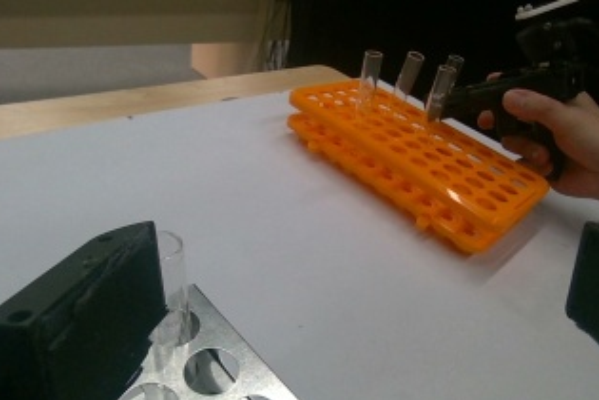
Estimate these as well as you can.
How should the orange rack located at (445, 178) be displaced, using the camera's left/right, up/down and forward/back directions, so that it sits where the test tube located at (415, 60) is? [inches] left 0.9, up 4.1 and forward 0.4
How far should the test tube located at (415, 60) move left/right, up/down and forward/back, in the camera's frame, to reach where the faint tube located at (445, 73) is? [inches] right 0.9, down 0.6 and back 0.3
